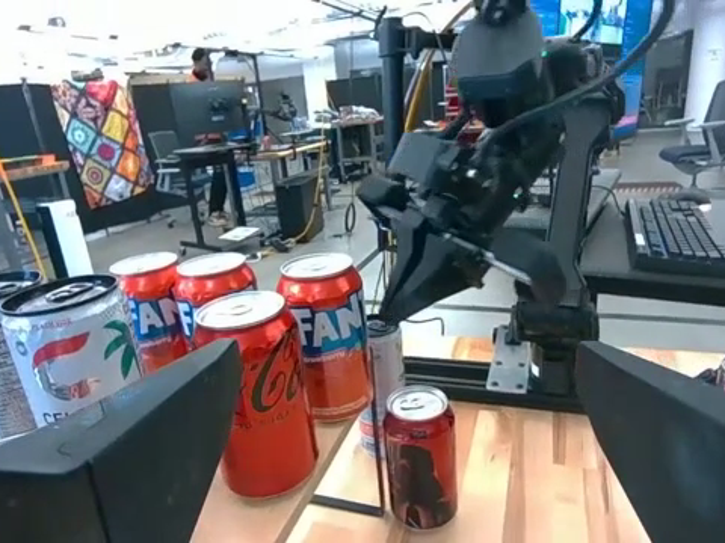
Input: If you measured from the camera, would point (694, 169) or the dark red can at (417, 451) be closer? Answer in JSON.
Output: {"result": "dark red can at (417, 451)"}
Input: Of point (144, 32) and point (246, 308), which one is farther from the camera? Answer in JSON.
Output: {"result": "point (144, 32)"}
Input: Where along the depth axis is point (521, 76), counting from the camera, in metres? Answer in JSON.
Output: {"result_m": 0.31}
